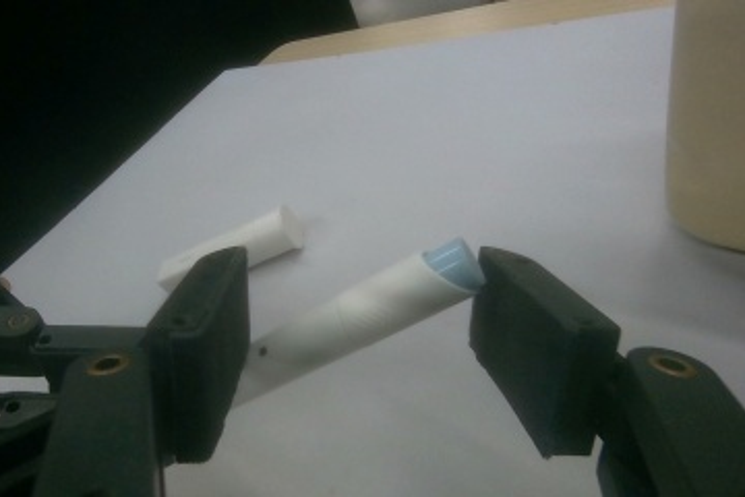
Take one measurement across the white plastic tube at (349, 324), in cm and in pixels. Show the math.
Actual size ≈ 1.2 cm
Edge pixels: (336, 297), (361, 347)
Size in pixels = √((361 − 336)² + (347 − 297)²) = 56 px
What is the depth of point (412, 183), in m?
0.255
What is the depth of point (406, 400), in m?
0.169
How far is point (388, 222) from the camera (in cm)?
24.1
